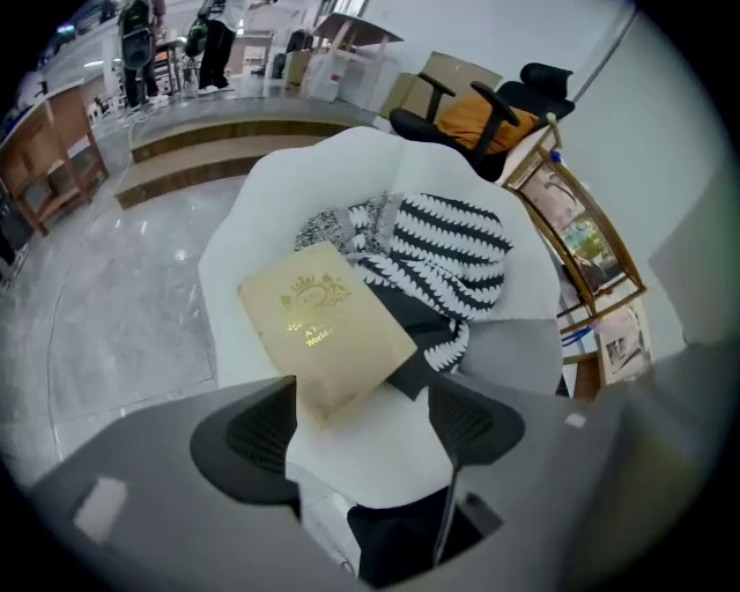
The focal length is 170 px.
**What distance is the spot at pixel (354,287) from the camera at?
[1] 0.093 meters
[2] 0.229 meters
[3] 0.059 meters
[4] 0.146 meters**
2

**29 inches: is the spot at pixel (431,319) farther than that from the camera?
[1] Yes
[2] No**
2

